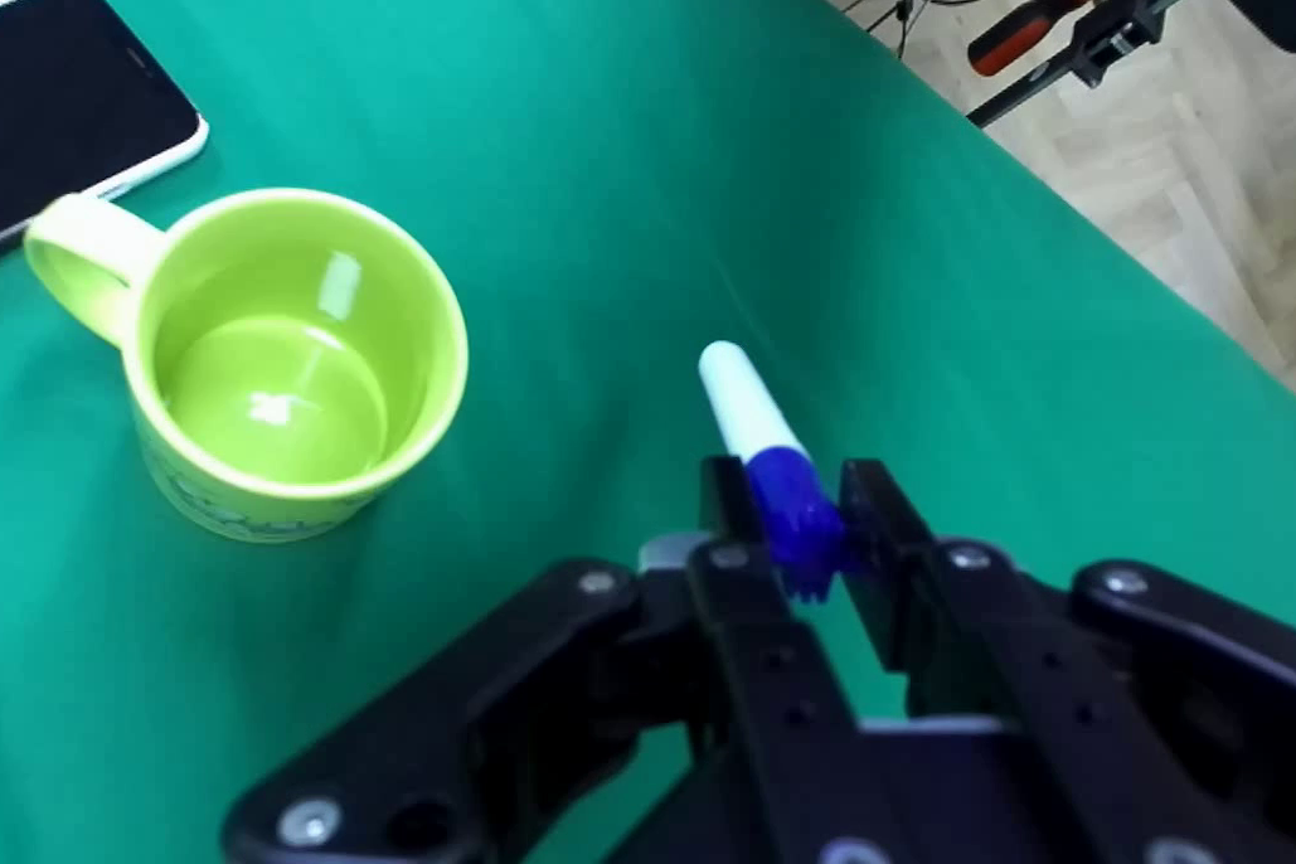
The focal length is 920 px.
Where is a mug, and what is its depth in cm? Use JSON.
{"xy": [391, 321], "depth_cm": 29.3}
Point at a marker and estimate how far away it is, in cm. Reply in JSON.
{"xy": [747, 398], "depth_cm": 20.4}
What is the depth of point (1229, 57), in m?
2.267
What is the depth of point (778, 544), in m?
0.160
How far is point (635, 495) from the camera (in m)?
0.375
